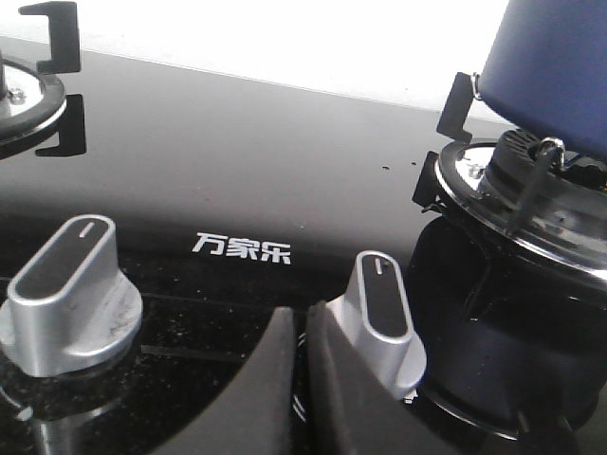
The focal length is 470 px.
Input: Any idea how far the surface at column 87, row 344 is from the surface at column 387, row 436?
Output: roughly 10.6 cm
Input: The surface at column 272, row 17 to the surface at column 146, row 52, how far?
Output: roughly 14.9 cm
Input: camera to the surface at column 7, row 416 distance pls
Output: roughly 13.9 cm
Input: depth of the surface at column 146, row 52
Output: roughly 53.3 cm
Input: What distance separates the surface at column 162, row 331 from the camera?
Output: roughly 17.7 cm
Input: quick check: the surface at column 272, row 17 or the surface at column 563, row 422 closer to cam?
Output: the surface at column 563, row 422
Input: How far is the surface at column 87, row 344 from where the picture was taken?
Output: roughly 13.9 cm
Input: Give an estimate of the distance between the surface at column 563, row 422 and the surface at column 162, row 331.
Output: roughly 15.4 cm
